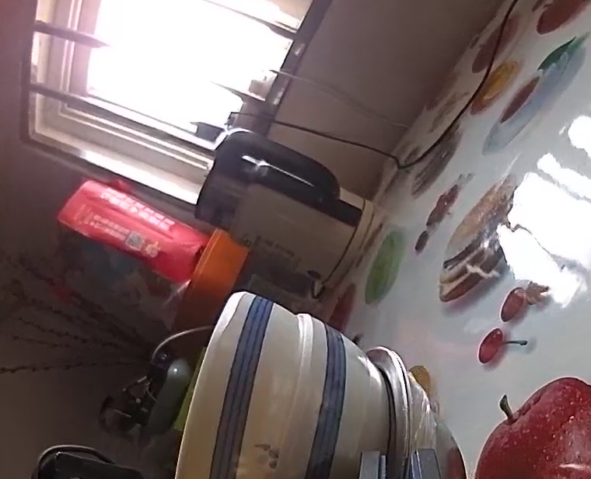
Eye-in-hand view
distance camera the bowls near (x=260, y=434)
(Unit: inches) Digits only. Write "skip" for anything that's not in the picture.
4.3

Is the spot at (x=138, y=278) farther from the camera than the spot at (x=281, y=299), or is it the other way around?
spot at (x=138, y=278)

